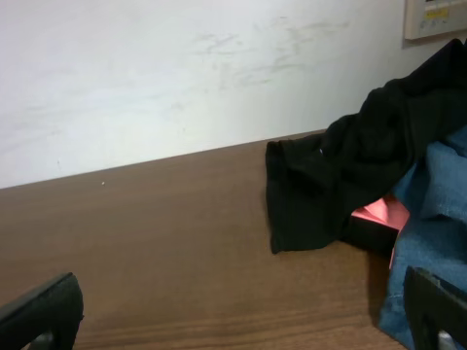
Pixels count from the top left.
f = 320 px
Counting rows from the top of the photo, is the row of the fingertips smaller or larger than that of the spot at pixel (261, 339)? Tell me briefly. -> The row number is smaller for the fingertips.
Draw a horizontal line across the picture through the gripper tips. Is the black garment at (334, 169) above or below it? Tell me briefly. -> The black garment at (334, 169) appears above the gripper tips in the picture.
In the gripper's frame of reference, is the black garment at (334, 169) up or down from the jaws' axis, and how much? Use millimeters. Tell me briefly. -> Shift 69 mm down.
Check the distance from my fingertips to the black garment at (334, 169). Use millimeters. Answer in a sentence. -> Distance from the claw tips to the black garment is estimated at 281 mm.
